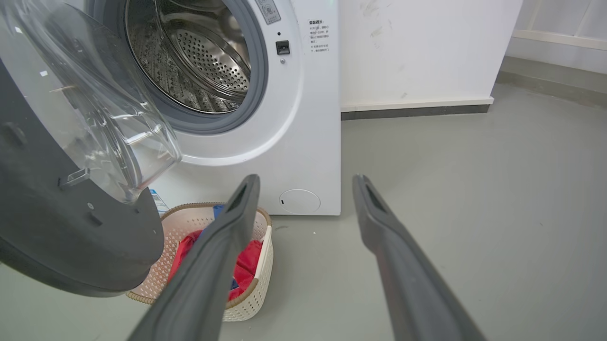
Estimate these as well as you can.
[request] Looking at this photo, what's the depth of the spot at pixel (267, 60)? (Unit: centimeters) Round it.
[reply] 43
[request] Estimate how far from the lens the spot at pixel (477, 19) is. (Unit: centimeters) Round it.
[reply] 82
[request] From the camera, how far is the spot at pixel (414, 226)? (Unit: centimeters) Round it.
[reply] 66
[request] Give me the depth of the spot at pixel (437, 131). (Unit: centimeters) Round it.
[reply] 98
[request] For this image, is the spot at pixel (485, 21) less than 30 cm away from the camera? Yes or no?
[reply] No.
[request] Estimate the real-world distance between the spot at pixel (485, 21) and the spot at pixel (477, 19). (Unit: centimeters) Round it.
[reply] 3
